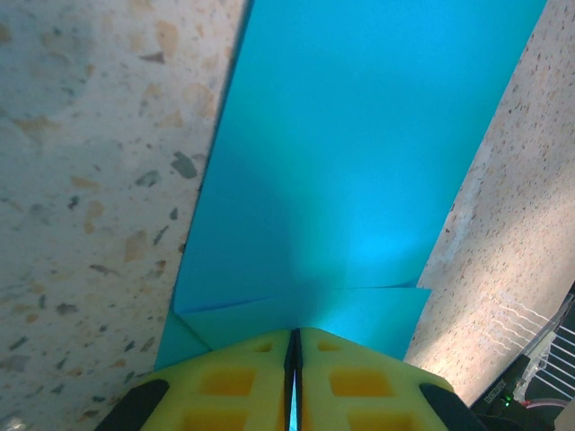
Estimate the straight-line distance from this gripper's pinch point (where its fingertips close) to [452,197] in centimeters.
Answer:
7.5

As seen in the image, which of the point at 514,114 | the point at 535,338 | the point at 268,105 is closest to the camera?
the point at 268,105

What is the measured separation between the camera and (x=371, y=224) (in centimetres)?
9.7

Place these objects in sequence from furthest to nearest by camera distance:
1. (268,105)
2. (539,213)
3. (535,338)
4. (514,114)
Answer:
(535,338)
(539,213)
(514,114)
(268,105)

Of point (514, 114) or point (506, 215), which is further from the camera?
point (506, 215)

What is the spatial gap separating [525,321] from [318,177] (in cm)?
36.7

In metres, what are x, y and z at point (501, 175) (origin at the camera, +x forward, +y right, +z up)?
(0.146, 0.090, 0.017)

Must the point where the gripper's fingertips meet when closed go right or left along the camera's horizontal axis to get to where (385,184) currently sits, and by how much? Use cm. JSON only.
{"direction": "right", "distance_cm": 2.5}

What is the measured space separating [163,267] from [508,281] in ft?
0.787

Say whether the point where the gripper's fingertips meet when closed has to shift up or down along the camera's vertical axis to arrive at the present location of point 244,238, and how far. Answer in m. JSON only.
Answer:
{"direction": "up", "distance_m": 0.030}

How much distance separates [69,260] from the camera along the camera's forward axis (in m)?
0.050

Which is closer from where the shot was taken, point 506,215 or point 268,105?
point 268,105

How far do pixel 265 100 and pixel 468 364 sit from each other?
0.886ft

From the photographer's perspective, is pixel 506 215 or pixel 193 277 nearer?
pixel 193 277

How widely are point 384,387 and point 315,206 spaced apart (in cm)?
3.9

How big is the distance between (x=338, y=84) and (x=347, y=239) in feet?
0.131

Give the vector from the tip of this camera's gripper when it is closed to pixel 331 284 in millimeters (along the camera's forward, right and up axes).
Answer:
(3, 11, 15)

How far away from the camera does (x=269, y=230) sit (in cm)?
7.3

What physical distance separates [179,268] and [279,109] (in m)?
0.034

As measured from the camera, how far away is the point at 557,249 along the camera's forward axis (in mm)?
302

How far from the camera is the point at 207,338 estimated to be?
73 mm

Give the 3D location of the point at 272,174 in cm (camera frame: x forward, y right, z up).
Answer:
(6.8, -0.3, 0.8)

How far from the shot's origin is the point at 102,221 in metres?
0.051

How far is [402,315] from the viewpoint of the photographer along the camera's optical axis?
0.134m

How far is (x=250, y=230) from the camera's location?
0.229 ft

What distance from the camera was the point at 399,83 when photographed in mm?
81

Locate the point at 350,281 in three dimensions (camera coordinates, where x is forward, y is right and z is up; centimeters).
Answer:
(10.2, 1.8, -1.9)
